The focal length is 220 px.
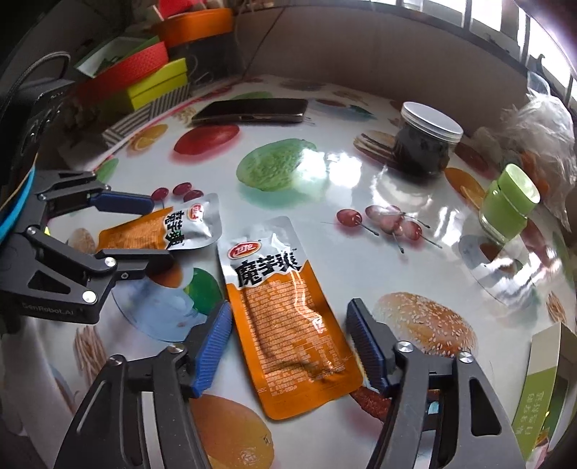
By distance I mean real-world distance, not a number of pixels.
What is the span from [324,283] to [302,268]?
16 mm

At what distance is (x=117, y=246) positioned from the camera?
0.464ft

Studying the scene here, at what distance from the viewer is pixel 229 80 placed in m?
0.41

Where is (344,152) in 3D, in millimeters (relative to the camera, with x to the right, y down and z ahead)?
(59, -96, 209)

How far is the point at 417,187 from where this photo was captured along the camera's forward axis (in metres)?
0.18

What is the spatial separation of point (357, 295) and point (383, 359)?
6.1 cm

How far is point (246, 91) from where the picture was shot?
34.1 centimetres

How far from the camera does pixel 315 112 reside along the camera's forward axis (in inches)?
10.63

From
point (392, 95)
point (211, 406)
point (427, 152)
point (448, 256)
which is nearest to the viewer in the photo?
point (211, 406)

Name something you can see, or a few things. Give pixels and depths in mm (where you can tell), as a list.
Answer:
- small green-lidded jar (508, 206)
- bench (361, 274): 135 mm
- white lid (432, 119): 157 mm
- phone (252, 110): 256 mm

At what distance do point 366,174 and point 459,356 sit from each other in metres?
0.17

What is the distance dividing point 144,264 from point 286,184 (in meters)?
0.13

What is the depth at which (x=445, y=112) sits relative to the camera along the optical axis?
0.966 feet

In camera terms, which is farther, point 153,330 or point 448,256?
point 448,256

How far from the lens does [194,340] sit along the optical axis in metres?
0.08

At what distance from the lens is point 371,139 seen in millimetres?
229

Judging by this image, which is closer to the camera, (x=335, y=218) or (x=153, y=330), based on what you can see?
(x=153, y=330)

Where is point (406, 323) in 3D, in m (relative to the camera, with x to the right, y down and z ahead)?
(0.072, 0.047, 0.114)
